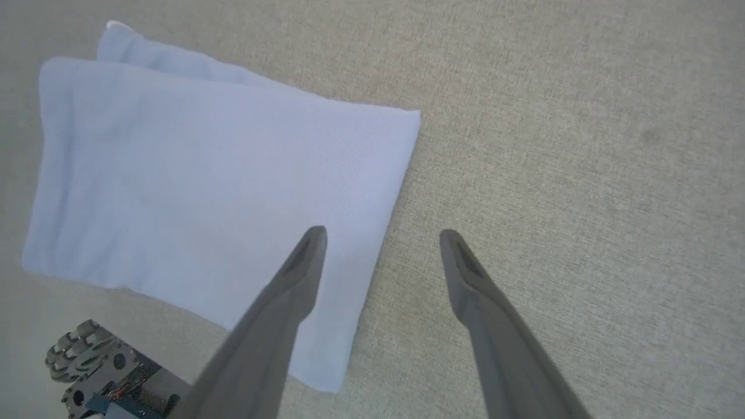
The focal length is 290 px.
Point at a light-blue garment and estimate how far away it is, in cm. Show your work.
Pixel: (205, 159)
Edges: (169, 302), (239, 67)
Apparent size = √((239 - 169)² + (302 - 67)²) = 245 px
Physical size ≈ 15.6 cm
Distance from the camera = focal length · physical size / apparent size = 290 · 15.6 / 245 = 18.5 cm
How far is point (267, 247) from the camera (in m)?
0.162
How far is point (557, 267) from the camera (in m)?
0.153
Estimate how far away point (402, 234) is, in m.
0.170
